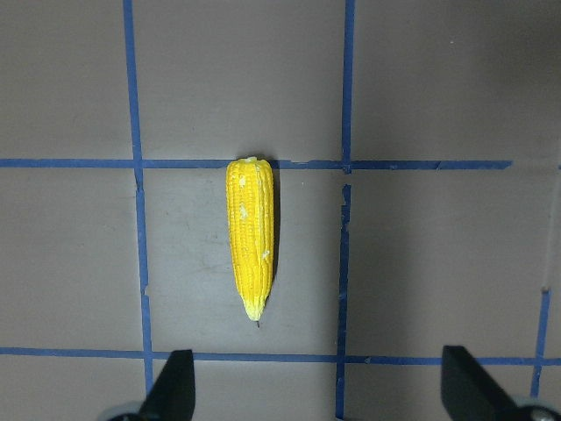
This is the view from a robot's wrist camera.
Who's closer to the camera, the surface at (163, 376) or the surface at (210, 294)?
the surface at (163, 376)
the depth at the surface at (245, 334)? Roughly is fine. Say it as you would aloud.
five hundred two millimetres
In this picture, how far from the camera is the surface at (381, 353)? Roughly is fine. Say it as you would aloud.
five hundred millimetres
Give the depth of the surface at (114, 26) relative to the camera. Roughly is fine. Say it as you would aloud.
four hundred forty-two millimetres
